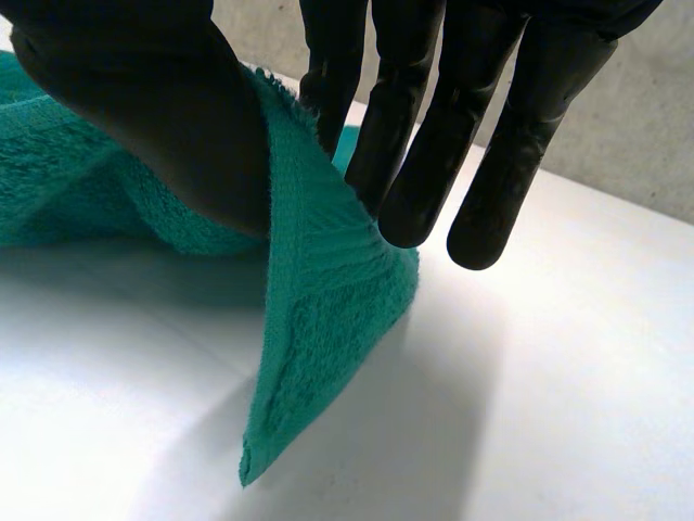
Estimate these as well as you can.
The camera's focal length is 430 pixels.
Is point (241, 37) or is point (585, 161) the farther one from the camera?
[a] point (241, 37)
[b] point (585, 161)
a
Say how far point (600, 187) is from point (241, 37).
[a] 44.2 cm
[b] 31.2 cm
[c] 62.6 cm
c
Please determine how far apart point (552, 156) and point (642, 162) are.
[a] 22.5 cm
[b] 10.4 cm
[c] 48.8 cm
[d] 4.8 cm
b
